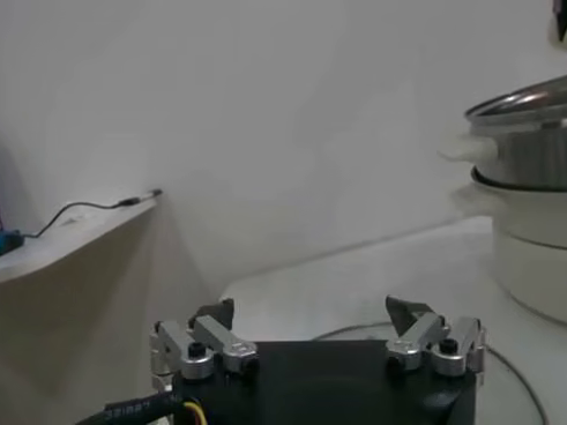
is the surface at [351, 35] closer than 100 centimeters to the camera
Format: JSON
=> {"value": true}
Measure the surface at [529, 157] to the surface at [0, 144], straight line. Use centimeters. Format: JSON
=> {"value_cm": 92.7}
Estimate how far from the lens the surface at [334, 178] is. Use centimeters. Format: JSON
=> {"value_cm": 71.9}
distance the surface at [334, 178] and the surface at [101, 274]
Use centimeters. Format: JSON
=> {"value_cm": 54.0}
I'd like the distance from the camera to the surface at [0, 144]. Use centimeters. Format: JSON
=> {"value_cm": 78.7}
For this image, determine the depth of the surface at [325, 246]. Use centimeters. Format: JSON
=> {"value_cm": 74.9}
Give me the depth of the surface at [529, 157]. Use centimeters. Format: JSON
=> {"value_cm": 33.6}
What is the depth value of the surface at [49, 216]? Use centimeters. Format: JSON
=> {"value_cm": 81.1}
